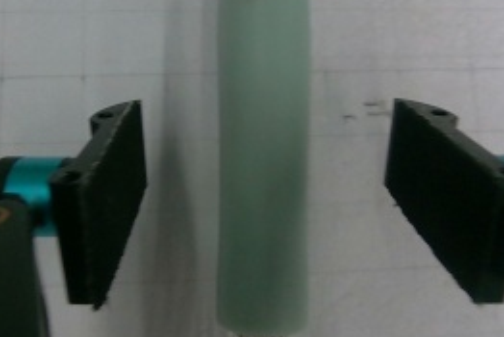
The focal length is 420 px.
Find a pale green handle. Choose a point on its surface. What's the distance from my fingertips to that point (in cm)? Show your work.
Where the fingertips would meet: pixel (256, 145), depth ≈ 11.2 cm
Pale green handle: pixel (264, 37), depth ≈ 10.2 cm
Ahead = object depth - fingertip depth = 10.2 - 11.2 = -1.0 cm
Right of the fingertips ≈ 0.1 cm
Down from the fingertips ≈ -2.7 cm
Distance = √(ahead² + right² + down²) = √((-1.0)² + 0.1² + (-2.7)²) = 2.9 cm
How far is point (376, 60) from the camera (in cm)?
12.5
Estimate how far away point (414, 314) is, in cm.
11.6
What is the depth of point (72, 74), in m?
0.12
